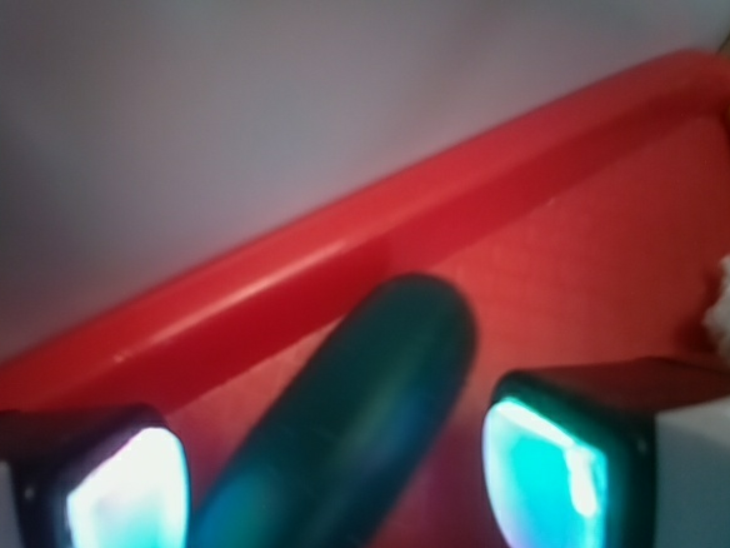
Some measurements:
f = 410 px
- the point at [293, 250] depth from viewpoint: 77mm
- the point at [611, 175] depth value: 115mm
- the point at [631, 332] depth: 95mm
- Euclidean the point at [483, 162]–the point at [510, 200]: 13mm
